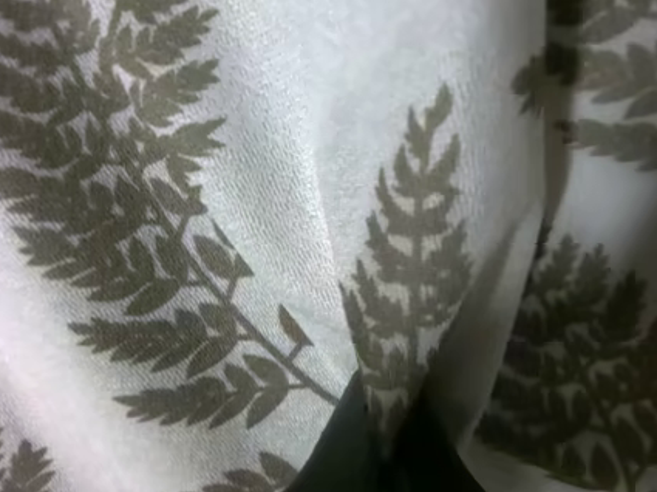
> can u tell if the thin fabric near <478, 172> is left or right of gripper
Right.
